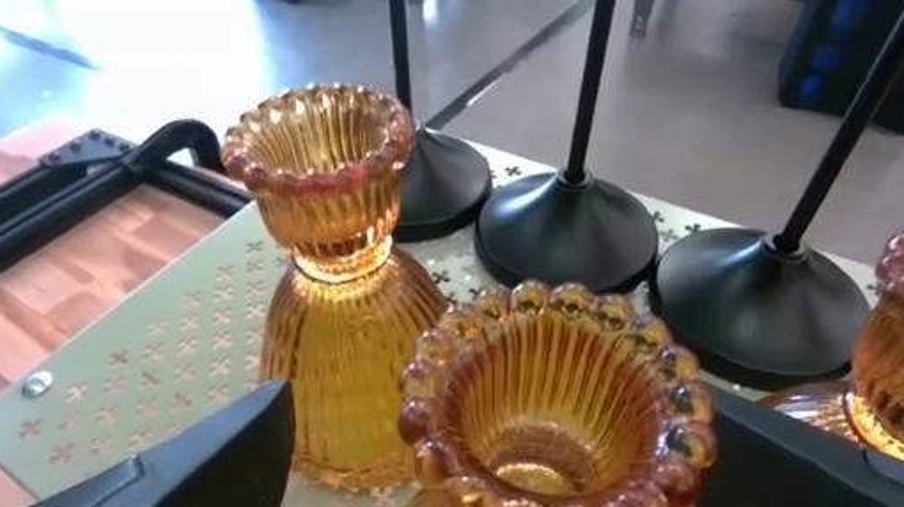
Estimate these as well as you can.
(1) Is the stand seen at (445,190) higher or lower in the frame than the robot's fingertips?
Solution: higher
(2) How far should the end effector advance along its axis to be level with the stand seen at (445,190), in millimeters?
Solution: 137
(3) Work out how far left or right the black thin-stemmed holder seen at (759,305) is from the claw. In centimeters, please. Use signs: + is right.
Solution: 8.9
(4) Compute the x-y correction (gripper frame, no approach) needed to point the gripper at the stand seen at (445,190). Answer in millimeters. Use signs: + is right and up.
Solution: [-7, 21]
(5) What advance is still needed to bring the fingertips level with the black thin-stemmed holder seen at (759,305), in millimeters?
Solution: 70
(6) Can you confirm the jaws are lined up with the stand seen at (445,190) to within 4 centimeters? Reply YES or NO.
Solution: YES
